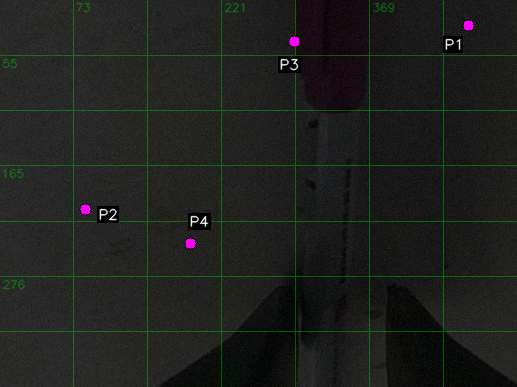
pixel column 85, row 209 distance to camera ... 13.9 centimeters.
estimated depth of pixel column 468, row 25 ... 11.2 centimeters.
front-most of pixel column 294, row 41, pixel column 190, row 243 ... Pixel column 294, row 41.
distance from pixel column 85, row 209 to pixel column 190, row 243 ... 2.2 centimeters.
